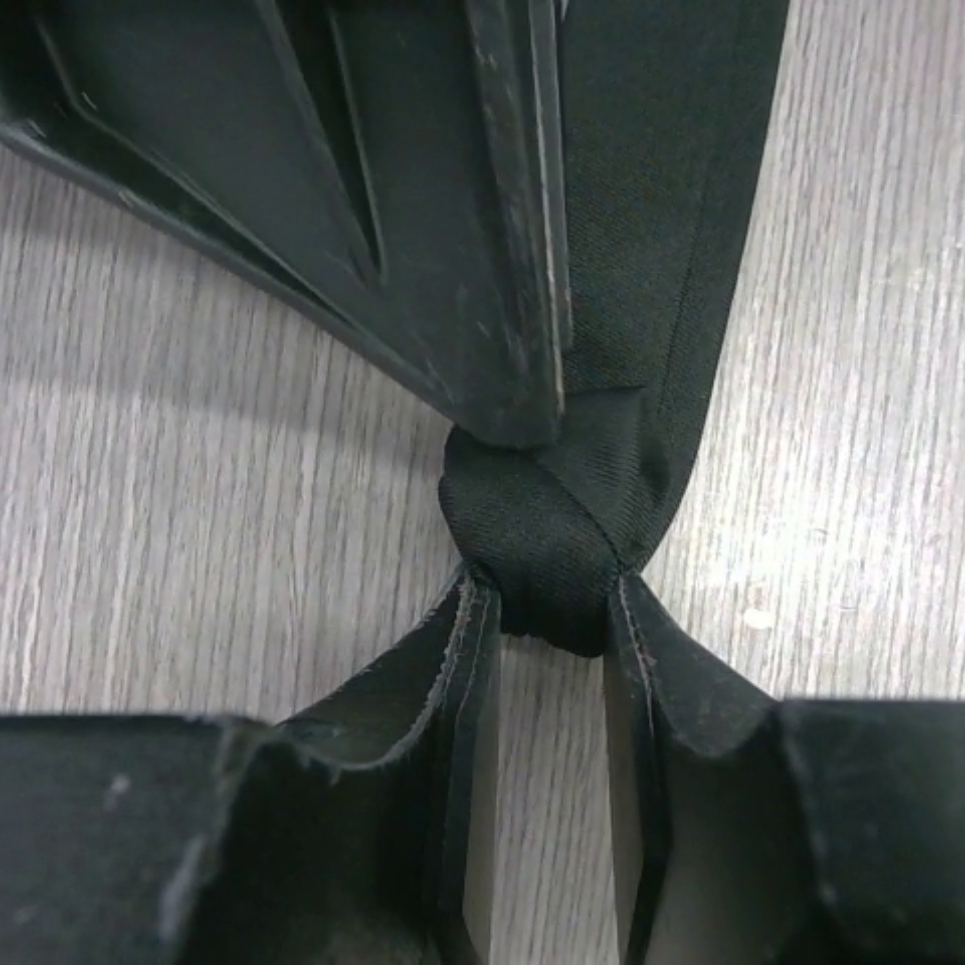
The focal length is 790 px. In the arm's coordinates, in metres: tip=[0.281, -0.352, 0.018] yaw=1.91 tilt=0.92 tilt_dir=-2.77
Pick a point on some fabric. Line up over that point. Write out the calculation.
Fabric: at (670, 79)
Spot straight below the gripper: (553, 583)
Gap right in the image: about 0.023 m
Gap up in the image: about 0.098 m
Image right, in the arm's axes = (cos(yaw), sin(yaw)) = (cos(1.91), sin(1.91)) = (-0.333, 0.943)
Image up, in the arm's axes = (-sin(yaw), cos(yaw)) = (-0.943, -0.333)
Move = gap right * image right + gap up * image up = 0.023 * (-0.333, 0.943) + 0.098 * (-0.943, -0.333) = (-0.100, -0.011) m
New position = tip + move = (0.281, -0.352) + (-0.100, -0.011) = (0.181, -0.363) m
Distance to move = sqrt((-0.100)^2 + (-0.011)^2) = 0.101 m
Lined up already (within 0.02 m)? 0.101 >= 0.02, so no
